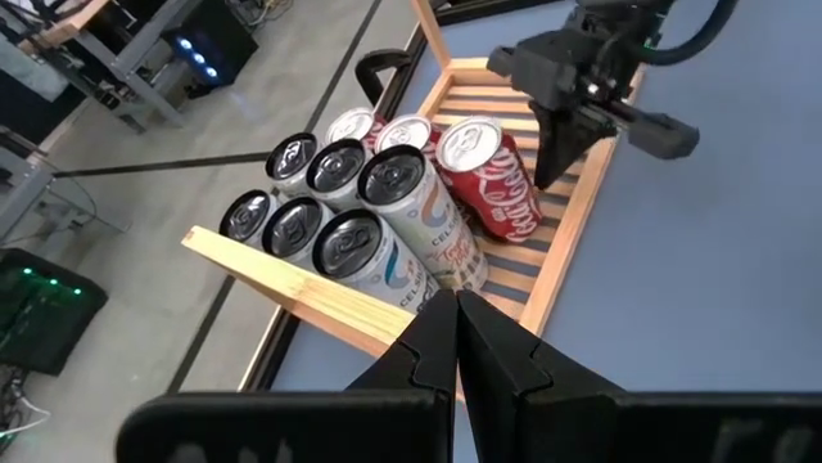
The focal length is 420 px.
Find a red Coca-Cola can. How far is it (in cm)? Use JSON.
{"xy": [478, 156], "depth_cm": 32.6}
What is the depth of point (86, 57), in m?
2.252
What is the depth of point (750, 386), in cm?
27.5
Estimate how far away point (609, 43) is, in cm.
28.5
